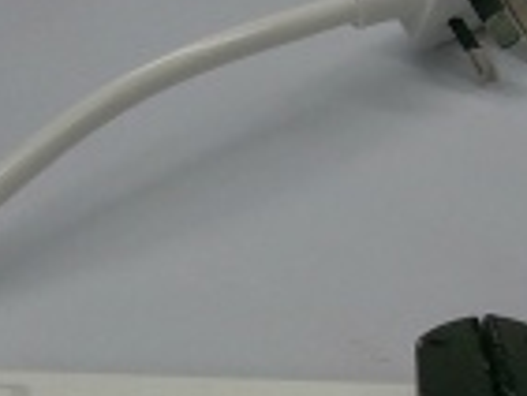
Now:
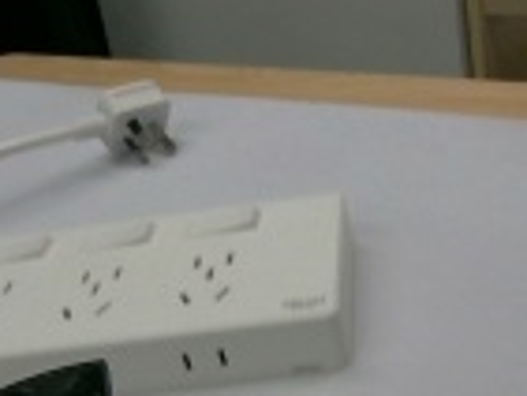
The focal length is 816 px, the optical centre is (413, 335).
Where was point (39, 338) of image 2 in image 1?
out of view
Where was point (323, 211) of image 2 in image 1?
out of view
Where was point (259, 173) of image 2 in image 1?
out of view
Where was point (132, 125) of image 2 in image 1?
out of view
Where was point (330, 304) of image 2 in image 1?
out of view
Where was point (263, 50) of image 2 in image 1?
out of view
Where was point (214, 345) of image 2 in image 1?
out of view
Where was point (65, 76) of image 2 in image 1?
out of view
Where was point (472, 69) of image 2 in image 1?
out of view
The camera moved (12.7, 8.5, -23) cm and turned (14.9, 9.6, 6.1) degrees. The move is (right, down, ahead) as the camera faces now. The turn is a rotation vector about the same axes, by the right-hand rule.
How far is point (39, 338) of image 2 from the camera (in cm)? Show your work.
In image 1: out of view, so can't triangulate
Estimated depth ≈ 28.3 cm
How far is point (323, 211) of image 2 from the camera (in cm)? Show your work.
In image 1: out of view, so can't triangulate
Estimated depth ≈ 32.7 cm
